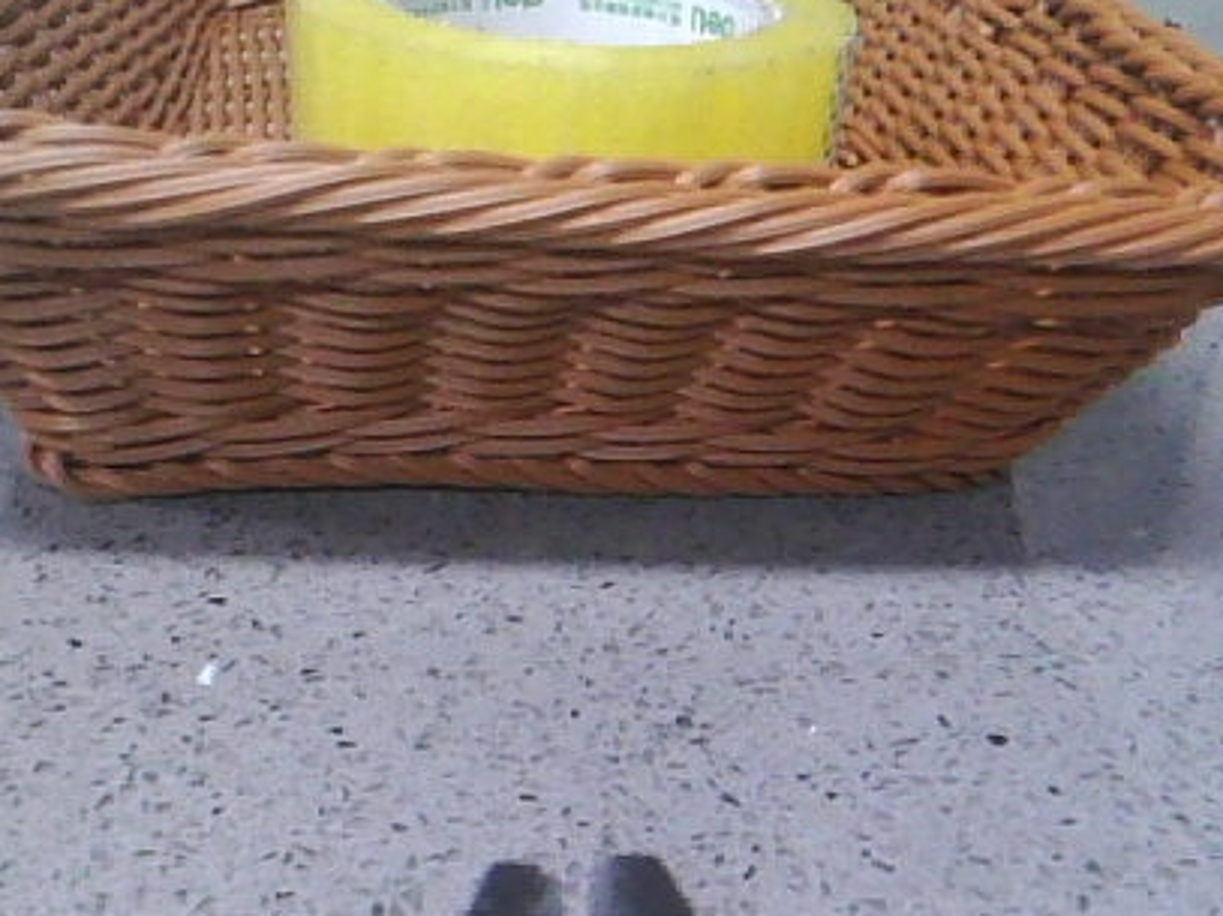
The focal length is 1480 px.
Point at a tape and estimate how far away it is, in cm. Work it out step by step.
Position in the image: (566, 55)
Opposite edges: (288, 48), (849, 62)
Size in the image = sqrt((849 - 288)**2 + (62 - 48)**2) = 561 px
Real size ~ 10.3 cm
Depth = focal length * real size / size in the image = 1480 * 10.3 / 561 = 27.2 cm
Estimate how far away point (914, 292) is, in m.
0.210
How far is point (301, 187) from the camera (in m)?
0.190
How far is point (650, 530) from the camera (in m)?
0.255
